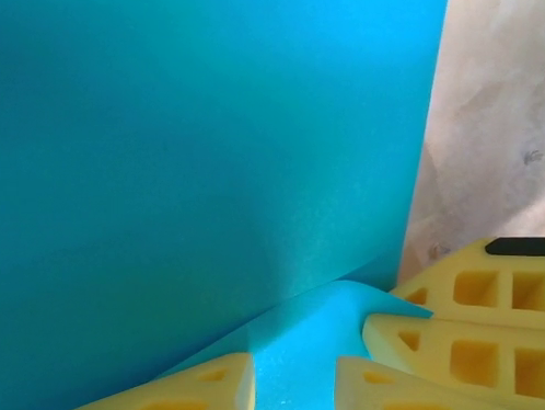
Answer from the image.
The sheet at (167,148) is how far from the camera? Report lengths in cm.
Answer:
about 6.9 cm
Does the gap between the lens and pixel (87,218) exceed 4 cm? (yes/no)
Answer:
yes
The sheet at (167,148) is how far from pixel (87,218)? Report lengths in cm.
Answer:
about 1.6 cm
Camera distance of pixel (497,167)? Report lengths in cm.
Answer:
about 13.5 cm
At what distance from the camera does pixel (349,15) appear? Report lengths in cm.
Answer:
about 7.9 cm
